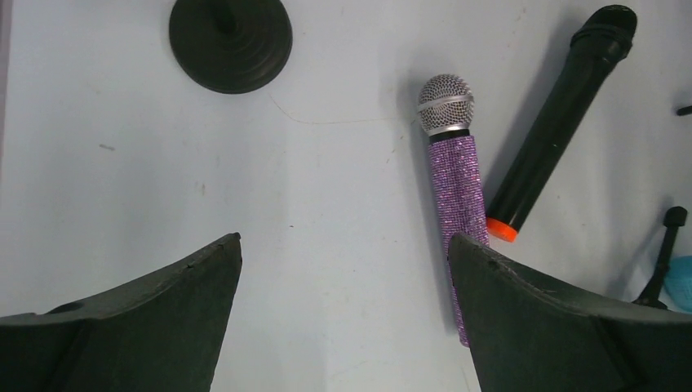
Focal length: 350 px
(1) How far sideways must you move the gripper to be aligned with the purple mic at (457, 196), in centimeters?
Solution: 9.6 cm to the right to line up with the purple mic at (457, 196).
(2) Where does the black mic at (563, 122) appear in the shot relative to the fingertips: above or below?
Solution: The black mic at (563, 122) appears above the fingertips in the shot.
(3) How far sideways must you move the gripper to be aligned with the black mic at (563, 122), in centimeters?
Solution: 19.7 cm to the right to line up with the black mic at (563, 122).
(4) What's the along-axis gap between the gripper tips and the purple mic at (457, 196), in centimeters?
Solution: 11.3 cm forward.
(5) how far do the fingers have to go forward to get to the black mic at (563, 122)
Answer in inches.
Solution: 6.8 in or so.
